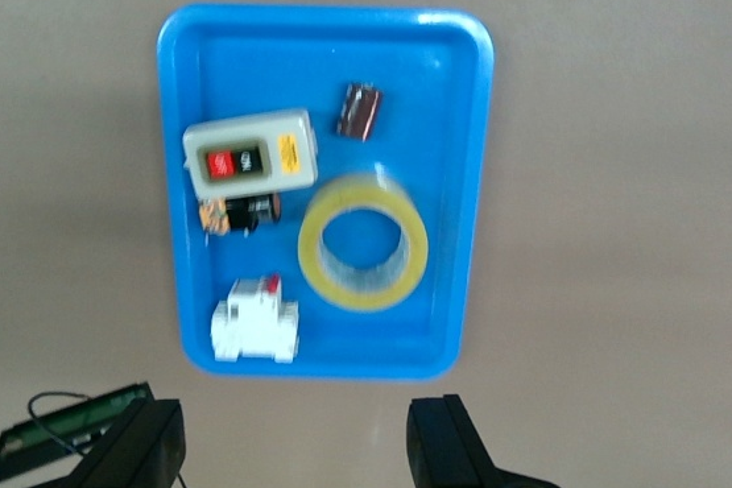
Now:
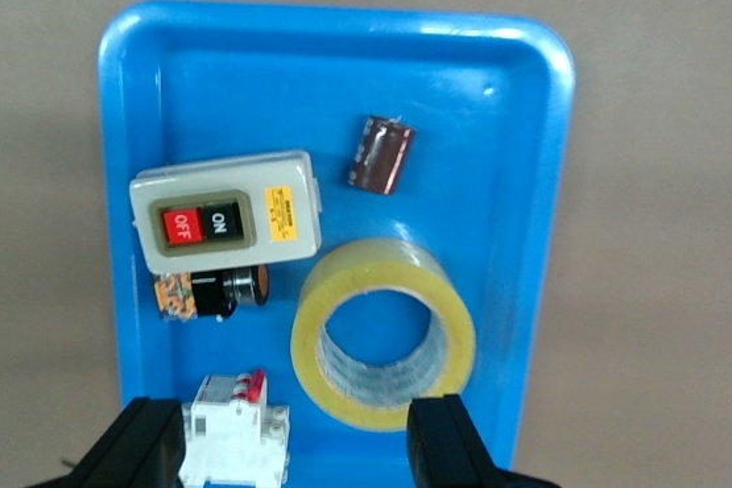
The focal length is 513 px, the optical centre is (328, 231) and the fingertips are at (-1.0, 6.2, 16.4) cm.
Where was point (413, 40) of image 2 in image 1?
[381, 27]
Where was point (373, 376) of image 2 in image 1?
[359, 275]
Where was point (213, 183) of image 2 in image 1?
[240, 133]
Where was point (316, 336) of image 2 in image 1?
[316, 242]
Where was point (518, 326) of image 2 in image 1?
[461, 234]
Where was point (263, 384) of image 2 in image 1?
[278, 282]
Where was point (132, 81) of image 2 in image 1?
[181, 62]
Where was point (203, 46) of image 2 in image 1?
[230, 35]
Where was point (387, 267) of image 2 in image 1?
[364, 192]
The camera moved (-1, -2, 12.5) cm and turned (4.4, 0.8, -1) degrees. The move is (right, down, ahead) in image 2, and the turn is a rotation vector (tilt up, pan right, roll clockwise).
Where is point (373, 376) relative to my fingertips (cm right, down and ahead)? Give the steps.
In image 1: (359, 275)
Lens distortion: small
With the camera's turn undone = (359, 275) rotated by (-4.4, -0.8, 1) degrees = (351, 315)
Shift in y = 315 - 376 = -61 px
Pixels from centre = 315 - 231 = 84 px
Depth = (focal length * move down - pixels from centre * move ahead) / shift = (513 * (-2) - 84 * 12.5) / (-61) = (-1026 - 1050) / (-61) = -2076 / (-61) = 34.0 cm
Right of the camera = (x - centre x) * depth / focal length = (373 - 328) * 34.0 / 513 = 3.0 cm
Down from the camera = (y - centre y) * depth / focal length = (376 - 231) * 34.0 / 513 = 9.6 cm
From the fingertips = (right, down, depth) - fingertips = (3.0, 9.6, 34.0) - (-1.0, 6.2, 16.4) = (4.0, 3.4, 17.6) cm
Between the fingers? no
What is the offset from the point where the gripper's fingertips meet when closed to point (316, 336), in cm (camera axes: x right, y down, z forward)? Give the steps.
In image 1: (316, 242)
Lens distortion: small
With the camera's turn undone = (316, 242) rotated by (-4.4, -0.8, 1) degrees = (308, 281)
Shift in y = 281 - 336 = -55 px
Pixels from centre = 281 - 231 = 50 px
Depth = (focal length * move down - pixels from centre * move ahead) / shift = (513 * (-2) - 50 * 12.5) / (-55) = (-1026 - 625) / (-55) = -1651 / (-55) = 30.0 cm
Right of the camera = (x - centre x) * depth / focal length = (316 - 328) * 30.0 / 513 = -0.7 cm
Down from the camera = (y - centre y) * depth / focal length = (336 - 231) * 30.0 / 513 = 6.1 cm
From the fingertips = (right, down, depth) - fingertips = (-0.7, 6.1, 30.0) - (-1.0, 6.2, 16.4) = (0.3, -0.1, 13.6) cm
Between the fingers? no
